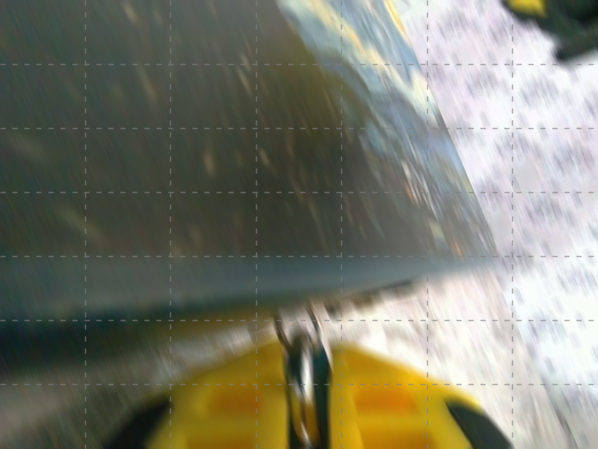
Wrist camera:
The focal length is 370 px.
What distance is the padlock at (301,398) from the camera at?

64 mm

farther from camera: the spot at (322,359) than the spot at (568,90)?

no

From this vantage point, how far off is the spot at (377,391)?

70 mm

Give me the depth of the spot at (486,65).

590 mm

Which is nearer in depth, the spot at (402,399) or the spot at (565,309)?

the spot at (402,399)

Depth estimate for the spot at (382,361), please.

78 mm

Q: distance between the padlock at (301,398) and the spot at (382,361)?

22 mm

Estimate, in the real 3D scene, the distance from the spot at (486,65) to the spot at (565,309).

396 mm

